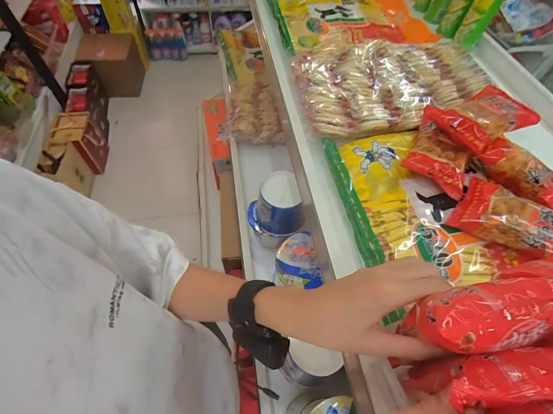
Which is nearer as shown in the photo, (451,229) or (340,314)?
(340,314)

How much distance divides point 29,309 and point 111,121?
8.953 feet

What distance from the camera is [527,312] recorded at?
196mm

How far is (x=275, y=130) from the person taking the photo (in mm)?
942

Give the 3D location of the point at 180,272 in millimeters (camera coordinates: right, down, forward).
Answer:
(-124, 85, 371)

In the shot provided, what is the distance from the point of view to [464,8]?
0.817m

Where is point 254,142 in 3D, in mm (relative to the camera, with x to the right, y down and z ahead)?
(-73, -215, 947)

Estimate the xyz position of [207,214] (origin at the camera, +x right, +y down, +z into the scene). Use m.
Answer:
(-0.353, 0.038, 1.454)

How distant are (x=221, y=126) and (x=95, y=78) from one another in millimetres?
1747

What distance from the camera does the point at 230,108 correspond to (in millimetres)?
1031

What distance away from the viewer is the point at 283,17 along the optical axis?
31.80 inches

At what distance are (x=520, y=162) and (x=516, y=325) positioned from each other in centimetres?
39.0

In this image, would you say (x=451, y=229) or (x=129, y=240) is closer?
(x=129, y=240)

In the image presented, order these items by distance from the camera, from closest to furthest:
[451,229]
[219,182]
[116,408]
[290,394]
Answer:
[116,408] → [451,229] → [290,394] → [219,182]

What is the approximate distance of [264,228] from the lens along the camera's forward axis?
27.79 inches

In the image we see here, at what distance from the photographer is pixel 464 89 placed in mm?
620

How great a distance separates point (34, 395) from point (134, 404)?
9.7cm

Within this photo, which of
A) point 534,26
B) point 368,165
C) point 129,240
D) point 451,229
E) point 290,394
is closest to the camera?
point 129,240

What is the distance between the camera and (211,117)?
137.0 centimetres

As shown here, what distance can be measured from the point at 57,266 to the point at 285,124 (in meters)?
0.812

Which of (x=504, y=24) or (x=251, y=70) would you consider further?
(x=504, y=24)

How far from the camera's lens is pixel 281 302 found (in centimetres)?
29.5

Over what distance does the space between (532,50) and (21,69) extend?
334.6 cm
